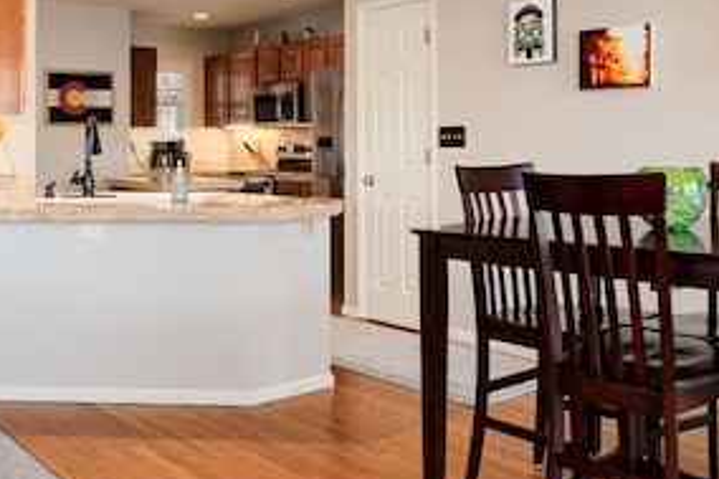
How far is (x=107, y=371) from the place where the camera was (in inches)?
156

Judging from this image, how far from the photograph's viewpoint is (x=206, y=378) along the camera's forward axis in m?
3.96

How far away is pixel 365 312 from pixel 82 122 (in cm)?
296

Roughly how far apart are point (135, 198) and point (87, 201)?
39 centimetres

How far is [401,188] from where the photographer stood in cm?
551

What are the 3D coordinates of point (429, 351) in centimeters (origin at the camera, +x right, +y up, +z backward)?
(20, -32, -275)

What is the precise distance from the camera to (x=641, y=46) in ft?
13.5

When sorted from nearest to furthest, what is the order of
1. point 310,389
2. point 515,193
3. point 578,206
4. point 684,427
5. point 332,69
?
point 578,206, point 684,427, point 515,193, point 310,389, point 332,69

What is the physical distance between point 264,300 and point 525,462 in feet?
4.26

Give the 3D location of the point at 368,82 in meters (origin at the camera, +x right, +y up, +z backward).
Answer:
(0.05, 0.97, -5.63)

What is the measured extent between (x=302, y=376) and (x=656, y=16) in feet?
7.33

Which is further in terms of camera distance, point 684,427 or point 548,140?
point 548,140

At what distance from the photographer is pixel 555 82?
4.51m

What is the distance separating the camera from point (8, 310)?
12.9ft

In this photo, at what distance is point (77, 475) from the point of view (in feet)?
10.2

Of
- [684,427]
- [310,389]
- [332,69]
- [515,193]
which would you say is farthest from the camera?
[332,69]

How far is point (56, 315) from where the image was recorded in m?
3.94

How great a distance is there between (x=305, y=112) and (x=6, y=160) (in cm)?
300

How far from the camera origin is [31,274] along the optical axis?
3909 millimetres

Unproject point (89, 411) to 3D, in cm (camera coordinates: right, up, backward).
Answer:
(-110, -70, -382)

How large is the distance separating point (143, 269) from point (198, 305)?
28cm

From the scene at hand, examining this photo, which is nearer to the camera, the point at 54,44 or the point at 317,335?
the point at 317,335
